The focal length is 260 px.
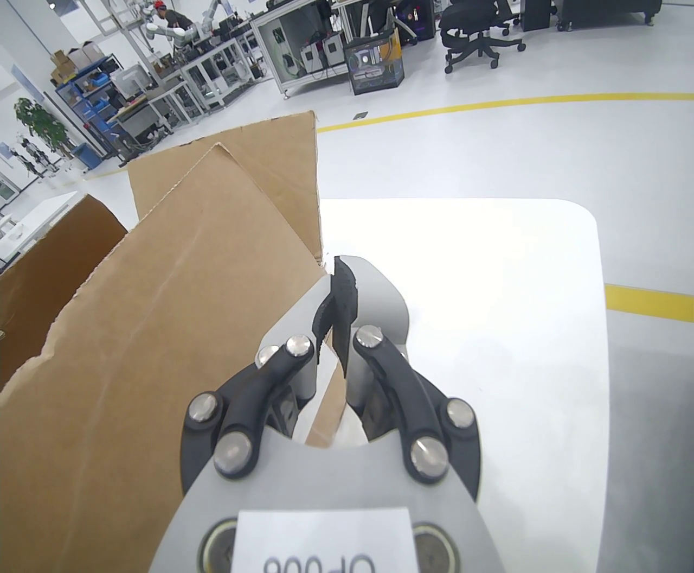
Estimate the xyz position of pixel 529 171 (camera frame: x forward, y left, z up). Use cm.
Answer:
(124.9, -96.9, 53.2)

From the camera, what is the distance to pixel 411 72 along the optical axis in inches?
98.42

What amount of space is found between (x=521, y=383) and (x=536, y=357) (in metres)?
0.03

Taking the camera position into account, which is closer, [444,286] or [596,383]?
[596,383]

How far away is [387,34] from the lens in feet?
7.06

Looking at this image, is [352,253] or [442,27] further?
[442,27]

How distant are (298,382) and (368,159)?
1.94 meters

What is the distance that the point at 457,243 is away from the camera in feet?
1.25

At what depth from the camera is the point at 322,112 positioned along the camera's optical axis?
8.656ft

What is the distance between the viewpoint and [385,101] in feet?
7.51

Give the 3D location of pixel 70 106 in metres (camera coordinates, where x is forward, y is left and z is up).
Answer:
(4.084, 4.592, 2.950)

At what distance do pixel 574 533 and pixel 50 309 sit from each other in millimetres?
577

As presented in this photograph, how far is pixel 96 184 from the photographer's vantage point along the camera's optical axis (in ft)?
13.81

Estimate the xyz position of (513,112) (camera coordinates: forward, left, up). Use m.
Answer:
(1.582, -1.137, 1.059)

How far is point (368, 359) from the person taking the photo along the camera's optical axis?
0.264 feet

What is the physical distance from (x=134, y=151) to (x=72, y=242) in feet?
18.30

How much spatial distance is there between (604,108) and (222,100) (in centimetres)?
483.2

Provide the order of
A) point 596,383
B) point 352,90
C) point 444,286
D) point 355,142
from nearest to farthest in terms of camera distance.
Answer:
point 596,383, point 444,286, point 355,142, point 352,90

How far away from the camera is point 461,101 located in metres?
1.86

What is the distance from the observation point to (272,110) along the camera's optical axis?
126.56 inches

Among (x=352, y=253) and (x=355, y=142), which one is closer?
(x=352, y=253)

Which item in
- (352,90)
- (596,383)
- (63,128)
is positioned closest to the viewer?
(596,383)

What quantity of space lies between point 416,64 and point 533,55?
1.12 meters
